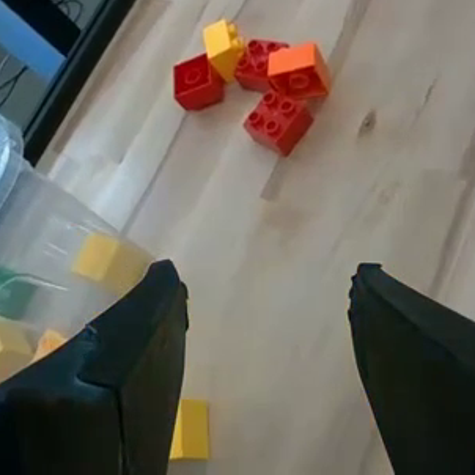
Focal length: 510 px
Q: Once the picture is given a quarter turn to the right, is the yellow block at (x=224, y=44) positioned higher or lower than the orange block at (x=298, y=66)? Return JSON.
A: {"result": "higher"}
Q: Name the side of the yellow block at (x=224, y=44) where the orange block at (x=298, y=66) isn't, left or right. Return JSON.
A: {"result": "left"}
